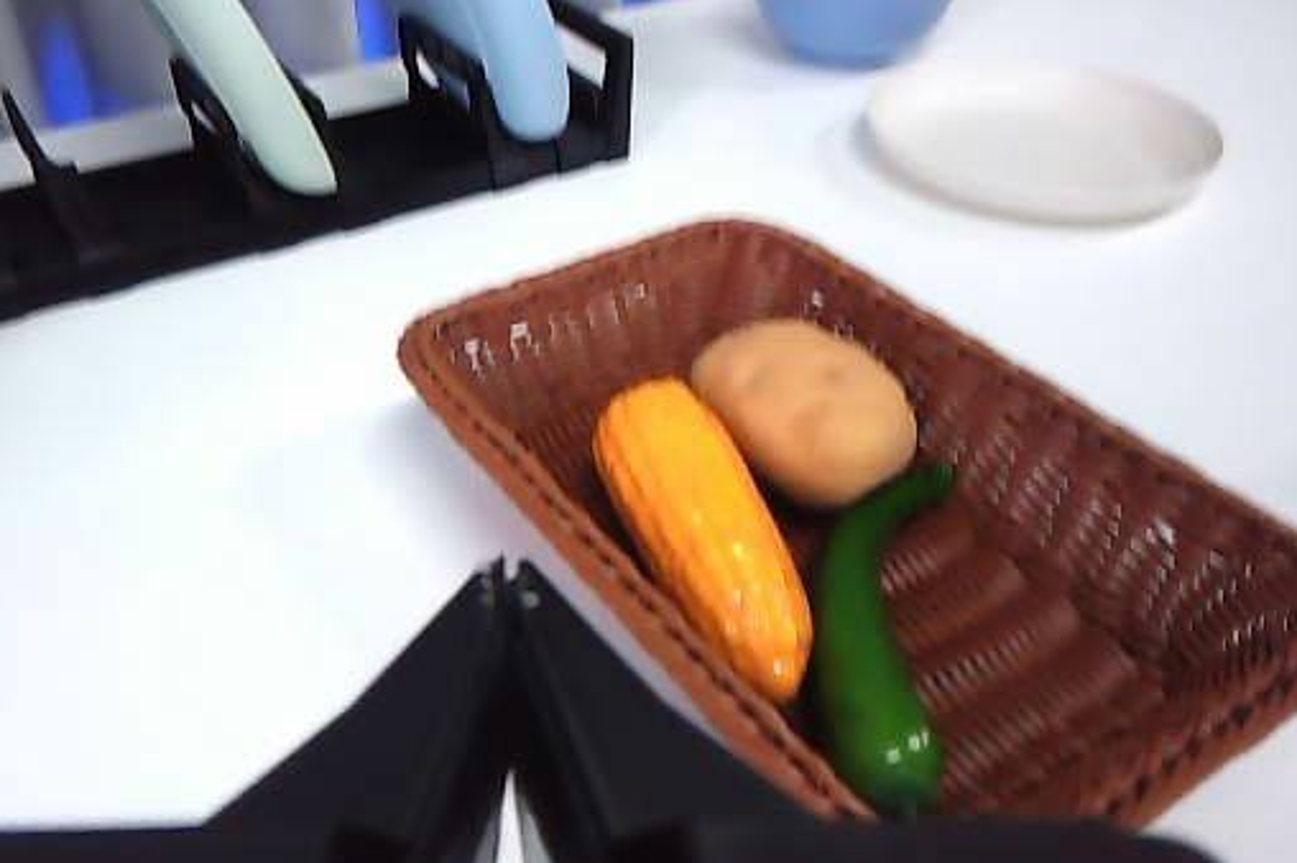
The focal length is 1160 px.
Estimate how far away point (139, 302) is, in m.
0.590
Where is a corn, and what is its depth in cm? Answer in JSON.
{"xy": [672, 465], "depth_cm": 39.2}
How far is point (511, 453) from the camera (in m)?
0.393
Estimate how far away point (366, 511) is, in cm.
46.6
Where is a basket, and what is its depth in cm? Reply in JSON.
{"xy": [1096, 608], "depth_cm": 39.8}
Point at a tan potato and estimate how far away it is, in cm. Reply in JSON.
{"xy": [820, 417], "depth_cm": 39.9}
